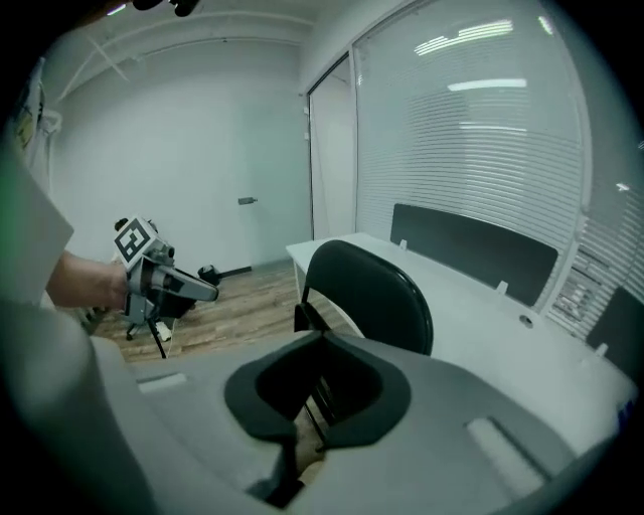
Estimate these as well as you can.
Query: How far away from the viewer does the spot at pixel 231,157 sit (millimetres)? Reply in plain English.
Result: From where the picture was taken, the spot at pixel 231,157 is about 1389 millimetres away.
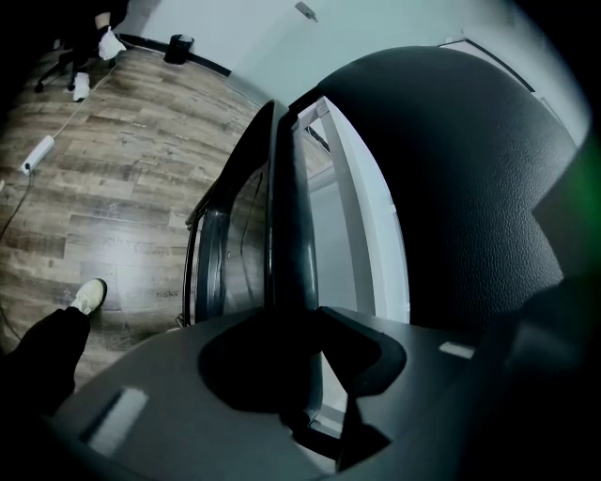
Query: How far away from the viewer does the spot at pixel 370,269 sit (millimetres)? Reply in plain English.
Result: From where the picture was taken, the spot at pixel 370,269 is about 255 millimetres away.
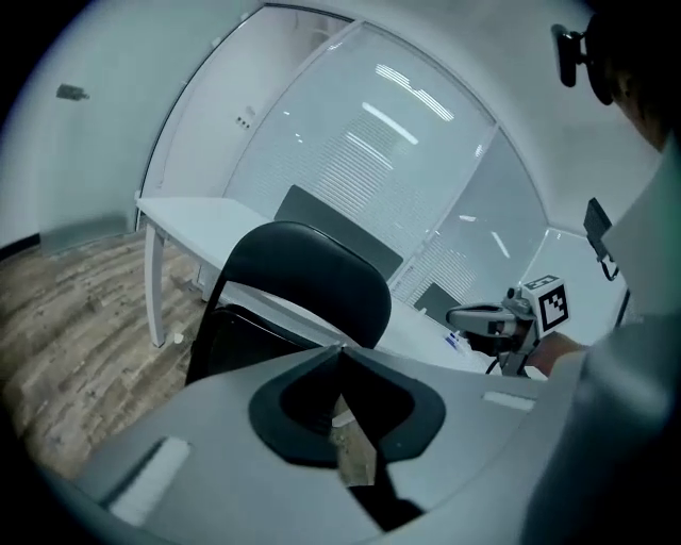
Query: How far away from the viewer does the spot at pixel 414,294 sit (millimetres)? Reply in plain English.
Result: From where the picture was taken, the spot at pixel 414,294 is about 1077 millimetres away.
